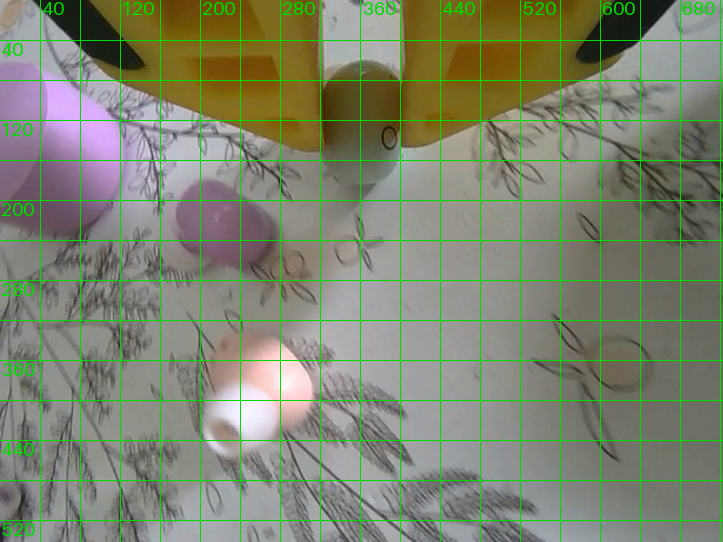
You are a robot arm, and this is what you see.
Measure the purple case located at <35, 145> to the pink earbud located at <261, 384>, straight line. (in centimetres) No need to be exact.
8
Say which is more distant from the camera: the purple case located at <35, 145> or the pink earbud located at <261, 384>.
purple case
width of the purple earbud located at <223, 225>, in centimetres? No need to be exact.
2
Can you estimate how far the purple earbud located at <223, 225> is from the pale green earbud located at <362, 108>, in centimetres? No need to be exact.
4
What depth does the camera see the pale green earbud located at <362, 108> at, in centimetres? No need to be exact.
9
